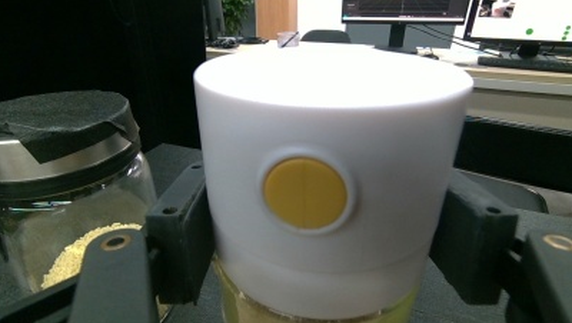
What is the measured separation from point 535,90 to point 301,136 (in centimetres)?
148.7

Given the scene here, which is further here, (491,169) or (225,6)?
(225,6)

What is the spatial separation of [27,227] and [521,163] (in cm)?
86.8

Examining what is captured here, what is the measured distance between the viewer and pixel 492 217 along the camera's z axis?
0.066m

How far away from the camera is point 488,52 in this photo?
57.98 inches

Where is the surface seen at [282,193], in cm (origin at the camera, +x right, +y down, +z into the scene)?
(-0.1, 0.6, 5.8)

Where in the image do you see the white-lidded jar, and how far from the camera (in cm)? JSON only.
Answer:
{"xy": [329, 182], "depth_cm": 5.5}

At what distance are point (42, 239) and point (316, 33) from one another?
7.945 ft

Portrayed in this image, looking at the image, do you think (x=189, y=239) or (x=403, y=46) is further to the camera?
(x=403, y=46)

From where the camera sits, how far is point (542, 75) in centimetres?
116.7

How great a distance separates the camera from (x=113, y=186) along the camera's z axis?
115 mm

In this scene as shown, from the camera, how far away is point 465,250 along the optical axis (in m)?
0.072

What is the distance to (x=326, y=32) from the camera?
2.307m

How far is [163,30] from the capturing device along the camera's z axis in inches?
49.45

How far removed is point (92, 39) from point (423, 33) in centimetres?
161.8

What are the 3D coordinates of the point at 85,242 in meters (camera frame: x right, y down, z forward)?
(-0.073, 0.029, 0.113)

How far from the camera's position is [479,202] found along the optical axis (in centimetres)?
7.1

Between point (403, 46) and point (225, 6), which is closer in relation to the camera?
point (403, 46)
